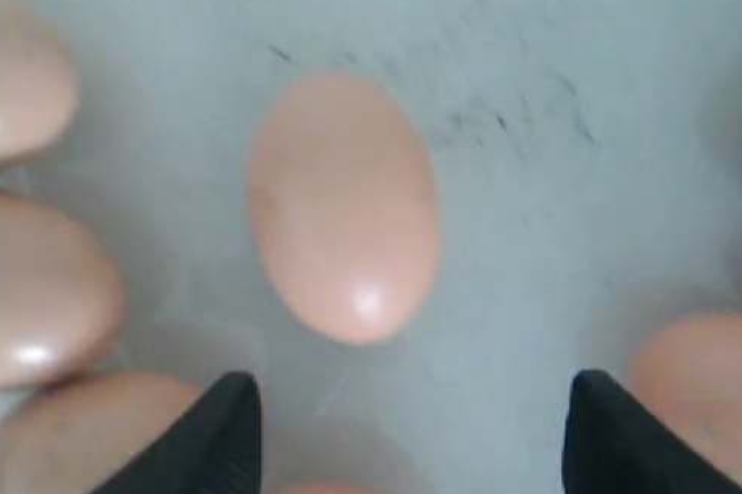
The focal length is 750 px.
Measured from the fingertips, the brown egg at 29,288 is 9.1 cm away.
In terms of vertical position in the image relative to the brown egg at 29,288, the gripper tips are further down.
